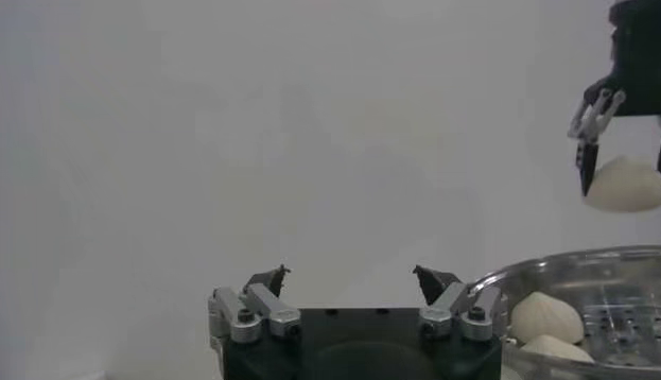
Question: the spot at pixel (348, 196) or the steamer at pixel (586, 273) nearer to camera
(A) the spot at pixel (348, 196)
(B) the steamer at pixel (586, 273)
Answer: (B)

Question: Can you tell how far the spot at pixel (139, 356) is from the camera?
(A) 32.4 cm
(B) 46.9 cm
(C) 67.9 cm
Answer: (C)

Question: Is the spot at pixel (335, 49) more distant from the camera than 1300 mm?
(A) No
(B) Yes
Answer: (A)

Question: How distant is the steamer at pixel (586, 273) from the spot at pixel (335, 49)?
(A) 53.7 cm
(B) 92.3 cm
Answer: (A)

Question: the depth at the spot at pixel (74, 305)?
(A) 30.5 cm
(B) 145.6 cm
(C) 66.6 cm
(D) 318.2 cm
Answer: (C)

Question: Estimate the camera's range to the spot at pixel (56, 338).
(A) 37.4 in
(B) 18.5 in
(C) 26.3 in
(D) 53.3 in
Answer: (C)

